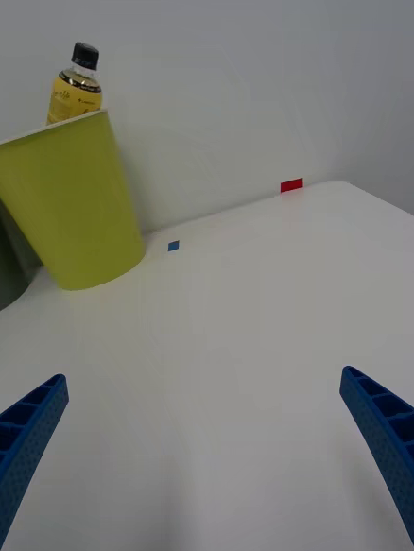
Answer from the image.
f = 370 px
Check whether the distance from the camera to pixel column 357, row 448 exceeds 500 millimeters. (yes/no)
No.
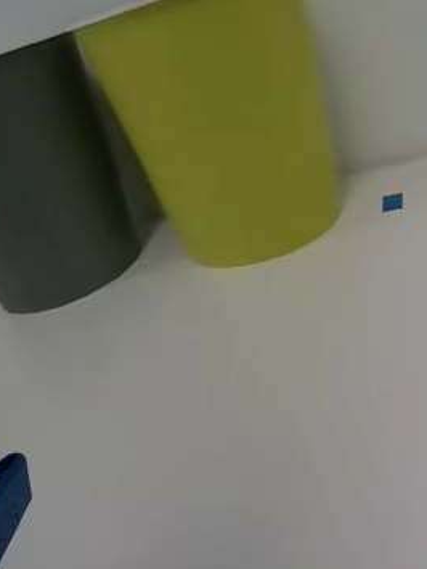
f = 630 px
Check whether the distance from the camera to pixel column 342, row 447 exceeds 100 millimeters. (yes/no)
Yes.
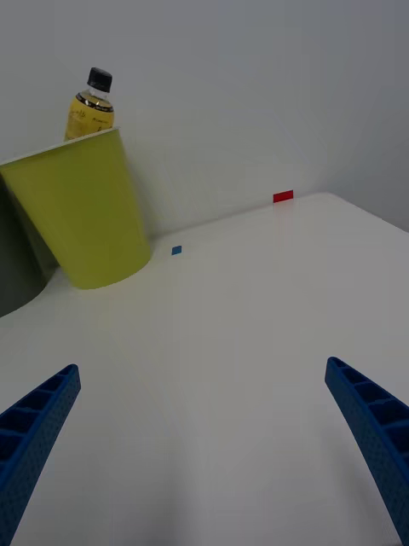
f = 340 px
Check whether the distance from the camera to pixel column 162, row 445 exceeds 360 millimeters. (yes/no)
No.
